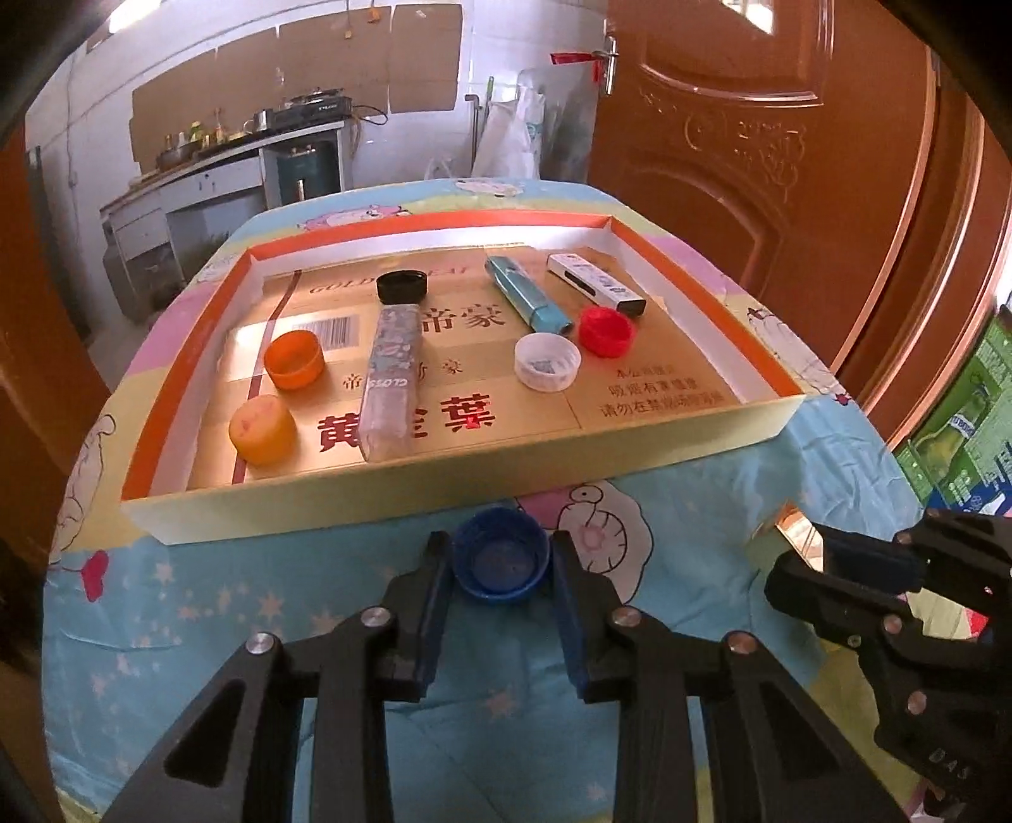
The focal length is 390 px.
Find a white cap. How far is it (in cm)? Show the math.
Pixel: (548, 361)
Endpoints: (513, 361), (580, 364)
Size in pixels = sqrt((580 - 513)^2 + (364 - 361)^2) = 67 px
Real size: about 3.1 cm
Depth = focal length * real size / size in pixels = 390 * 3.1 / 67 = 18.0 cm
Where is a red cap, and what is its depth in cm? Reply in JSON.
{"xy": [606, 331], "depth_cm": 20.0}
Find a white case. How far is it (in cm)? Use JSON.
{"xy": [595, 283], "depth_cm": 22.4}
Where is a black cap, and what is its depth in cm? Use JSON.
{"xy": [402, 287], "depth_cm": 20.2}
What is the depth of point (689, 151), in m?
0.54
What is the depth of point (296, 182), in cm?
118.3
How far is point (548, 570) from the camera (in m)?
0.11
